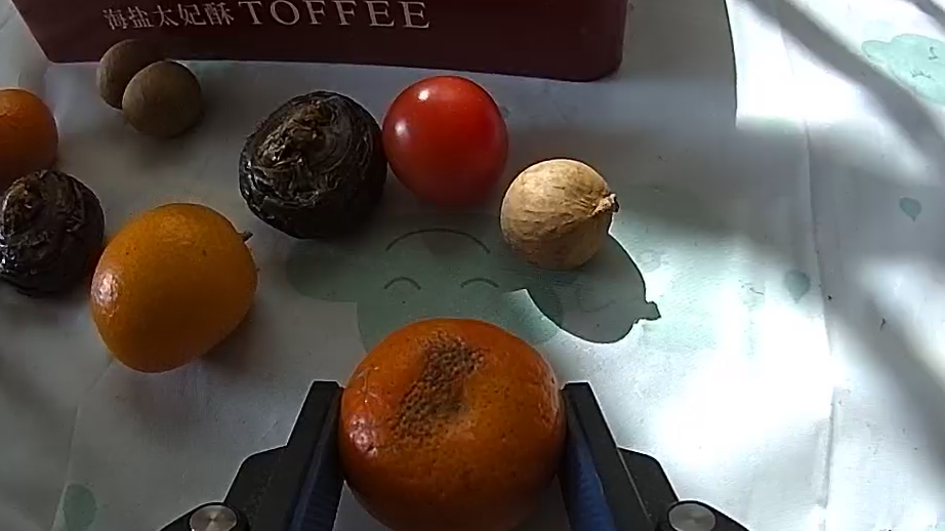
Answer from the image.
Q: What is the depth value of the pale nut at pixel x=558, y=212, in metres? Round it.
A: 0.13 metres
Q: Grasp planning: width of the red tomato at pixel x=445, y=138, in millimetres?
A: 29 millimetres
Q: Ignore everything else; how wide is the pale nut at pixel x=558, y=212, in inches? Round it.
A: 1 inch
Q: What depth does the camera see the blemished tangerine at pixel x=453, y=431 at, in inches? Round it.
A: 4 inches
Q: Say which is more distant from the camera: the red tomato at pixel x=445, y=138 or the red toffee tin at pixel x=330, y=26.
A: the red toffee tin
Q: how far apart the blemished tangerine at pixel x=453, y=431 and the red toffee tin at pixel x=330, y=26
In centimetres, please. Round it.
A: 13 centimetres
